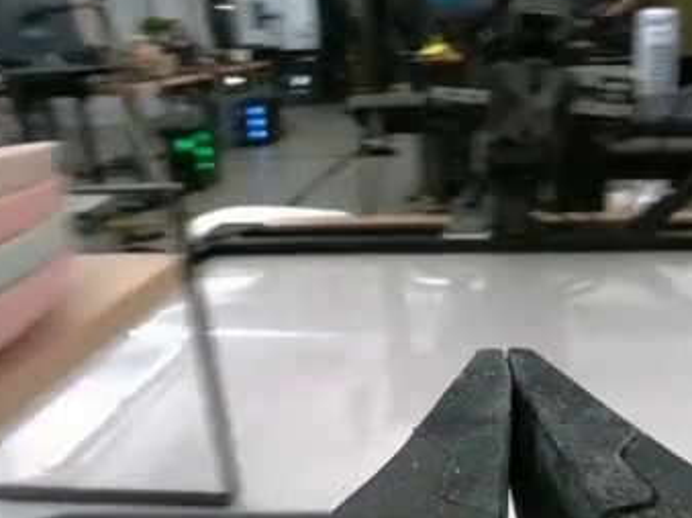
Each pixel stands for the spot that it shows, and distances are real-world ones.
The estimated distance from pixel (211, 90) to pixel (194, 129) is 0.415 meters.
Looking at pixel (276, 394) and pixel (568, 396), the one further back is pixel (276, 394).
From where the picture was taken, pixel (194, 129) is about 4.718 meters away.
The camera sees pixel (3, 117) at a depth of 4.036 meters.
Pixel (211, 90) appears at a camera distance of 4.966 meters.
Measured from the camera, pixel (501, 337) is 0.539 meters away.
